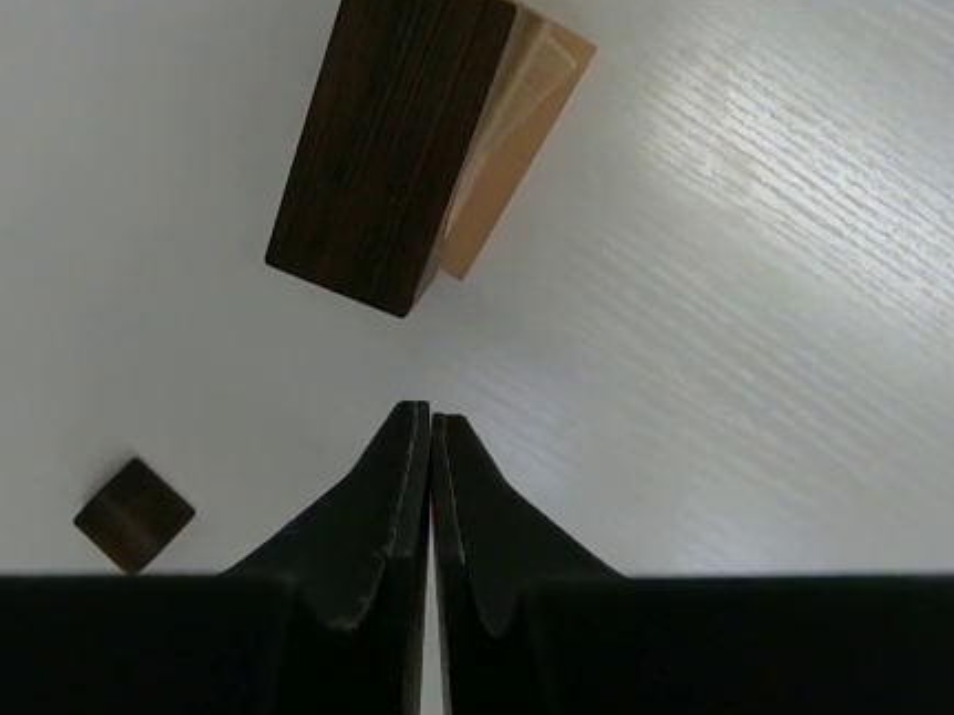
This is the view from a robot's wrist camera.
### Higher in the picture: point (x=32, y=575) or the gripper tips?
The gripper tips.

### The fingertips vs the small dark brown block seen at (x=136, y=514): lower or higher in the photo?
Higher.

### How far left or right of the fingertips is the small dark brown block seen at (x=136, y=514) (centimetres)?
Left 10.1 centimetres.

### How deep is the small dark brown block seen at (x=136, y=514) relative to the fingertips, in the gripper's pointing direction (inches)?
2.4 inches.

